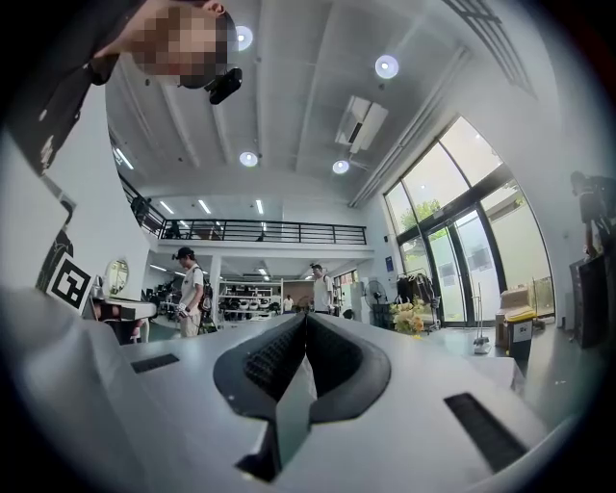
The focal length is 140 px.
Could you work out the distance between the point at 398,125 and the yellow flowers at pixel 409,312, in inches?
roughly 196.4 in
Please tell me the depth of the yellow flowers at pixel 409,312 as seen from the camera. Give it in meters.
roughly 0.595 m
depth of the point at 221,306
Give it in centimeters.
roughly 360.5 cm
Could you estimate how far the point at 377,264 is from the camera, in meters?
roughly 4.687 m
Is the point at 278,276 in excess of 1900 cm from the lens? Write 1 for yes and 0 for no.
0
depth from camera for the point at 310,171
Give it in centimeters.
roughly 557.0 cm
